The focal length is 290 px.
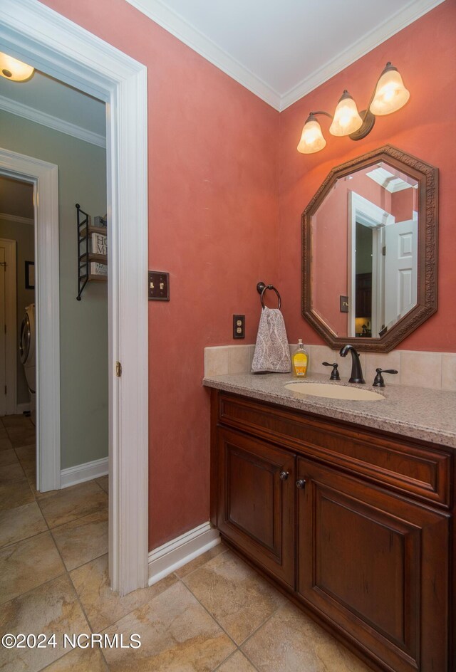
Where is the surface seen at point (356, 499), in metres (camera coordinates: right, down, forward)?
(0.40, 0.51, 0.90)

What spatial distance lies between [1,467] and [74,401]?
2.95ft

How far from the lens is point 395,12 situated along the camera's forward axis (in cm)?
132

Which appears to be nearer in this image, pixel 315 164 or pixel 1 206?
pixel 315 164

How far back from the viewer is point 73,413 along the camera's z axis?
2146 millimetres

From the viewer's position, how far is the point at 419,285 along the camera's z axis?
128 centimetres

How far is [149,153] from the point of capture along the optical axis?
1.27m

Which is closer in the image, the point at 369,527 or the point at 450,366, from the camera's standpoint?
the point at 369,527

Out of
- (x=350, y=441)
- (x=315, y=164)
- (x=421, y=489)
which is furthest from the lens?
(x=315, y=164)

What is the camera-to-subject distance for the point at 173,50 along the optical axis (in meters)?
1.35

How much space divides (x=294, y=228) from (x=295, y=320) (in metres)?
0.56

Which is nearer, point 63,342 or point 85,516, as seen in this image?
point 85,516

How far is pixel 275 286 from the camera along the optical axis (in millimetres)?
1855

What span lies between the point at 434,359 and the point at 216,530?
1349mm

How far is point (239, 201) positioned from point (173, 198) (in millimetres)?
436

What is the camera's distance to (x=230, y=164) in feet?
5.19

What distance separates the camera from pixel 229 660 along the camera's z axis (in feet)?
3.18

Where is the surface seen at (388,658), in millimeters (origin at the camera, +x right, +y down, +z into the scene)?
(464, 932, 843)

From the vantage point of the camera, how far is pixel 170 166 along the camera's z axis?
1341 millimetres

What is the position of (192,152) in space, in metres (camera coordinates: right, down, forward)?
(-0.17, -0.89, 1.42)

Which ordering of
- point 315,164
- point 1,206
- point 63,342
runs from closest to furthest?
point 315,164 < point 63,342 < point 1,206

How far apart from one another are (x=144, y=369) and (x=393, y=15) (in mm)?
1948

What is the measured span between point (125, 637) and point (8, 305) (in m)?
3.98
